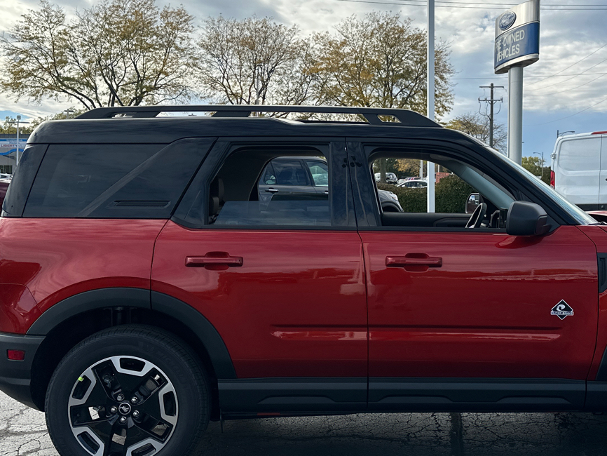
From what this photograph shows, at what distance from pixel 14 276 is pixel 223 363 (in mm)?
1139

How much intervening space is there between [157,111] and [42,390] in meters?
1.60

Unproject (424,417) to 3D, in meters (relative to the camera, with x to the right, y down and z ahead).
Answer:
(0.81, 1.25, 4.38)

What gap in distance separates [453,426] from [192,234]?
207 cm

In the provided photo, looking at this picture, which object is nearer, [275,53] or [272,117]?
[272,117]

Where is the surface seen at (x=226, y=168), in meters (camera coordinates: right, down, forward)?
(-0.41, -0.33, 3.67)

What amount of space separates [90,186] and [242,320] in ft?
3.54

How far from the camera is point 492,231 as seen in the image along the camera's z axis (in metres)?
3.30

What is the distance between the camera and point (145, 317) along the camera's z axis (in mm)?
3598

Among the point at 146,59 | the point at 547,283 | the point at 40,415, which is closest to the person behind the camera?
the point at 547,283

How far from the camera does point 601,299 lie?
3.16 m

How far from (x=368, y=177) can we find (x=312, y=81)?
34.7 metres

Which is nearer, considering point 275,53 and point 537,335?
point 537,335

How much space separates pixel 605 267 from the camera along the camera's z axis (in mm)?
3161

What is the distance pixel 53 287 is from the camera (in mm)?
3514

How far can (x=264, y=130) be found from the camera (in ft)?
11.7

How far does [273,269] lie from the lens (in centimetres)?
332

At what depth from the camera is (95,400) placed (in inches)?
139

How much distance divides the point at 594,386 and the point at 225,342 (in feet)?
6.11

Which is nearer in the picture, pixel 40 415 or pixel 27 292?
pixel 27 292

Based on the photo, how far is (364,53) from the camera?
34333 millimetres

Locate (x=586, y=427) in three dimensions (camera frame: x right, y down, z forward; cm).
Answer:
(177, 125, 404)

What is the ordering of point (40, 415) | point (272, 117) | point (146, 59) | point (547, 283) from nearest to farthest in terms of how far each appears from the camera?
point (547, 283) < point (272, 117) < point (40, 415) < point (146, 59)
